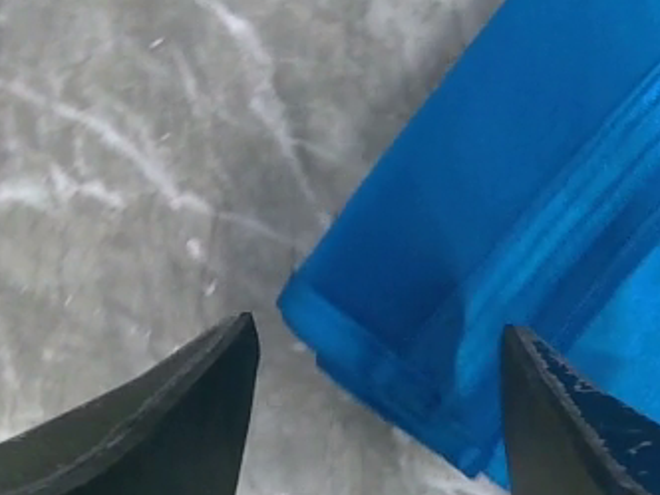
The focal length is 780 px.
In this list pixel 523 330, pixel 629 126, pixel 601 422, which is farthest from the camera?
pixel 629 126

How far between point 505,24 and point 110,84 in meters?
0.107

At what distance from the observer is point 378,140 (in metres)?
0.211

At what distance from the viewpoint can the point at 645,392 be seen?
0.661ft

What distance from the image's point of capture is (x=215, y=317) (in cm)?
21.3

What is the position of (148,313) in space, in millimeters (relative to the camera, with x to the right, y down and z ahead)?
(-48, 18, 214)

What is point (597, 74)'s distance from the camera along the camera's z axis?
201 mm

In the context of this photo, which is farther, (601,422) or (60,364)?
(60,364)

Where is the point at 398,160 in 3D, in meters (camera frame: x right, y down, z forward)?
(0.019, -0.023, 0.207)

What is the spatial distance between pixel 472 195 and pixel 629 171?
0.138 ft

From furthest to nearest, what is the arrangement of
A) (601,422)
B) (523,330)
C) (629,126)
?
(629,126)
(523,330)
(601,422)

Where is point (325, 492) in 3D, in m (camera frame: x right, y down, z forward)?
(-0.001, 0.066, 0.211)

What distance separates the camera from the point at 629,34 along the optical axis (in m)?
0.200

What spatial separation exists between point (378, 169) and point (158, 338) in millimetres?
75

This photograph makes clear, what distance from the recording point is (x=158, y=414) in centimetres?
9.9

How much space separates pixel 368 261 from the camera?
0.205 meters

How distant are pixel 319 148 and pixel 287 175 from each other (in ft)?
0.037

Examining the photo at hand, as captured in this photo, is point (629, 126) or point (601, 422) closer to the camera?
point (601, 422)

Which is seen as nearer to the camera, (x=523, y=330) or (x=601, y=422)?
(x=601, y=422)

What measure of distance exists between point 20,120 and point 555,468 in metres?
0.177

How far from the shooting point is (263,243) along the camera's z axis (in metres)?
0.213

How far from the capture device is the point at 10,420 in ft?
0.709

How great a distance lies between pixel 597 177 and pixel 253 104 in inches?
3.70
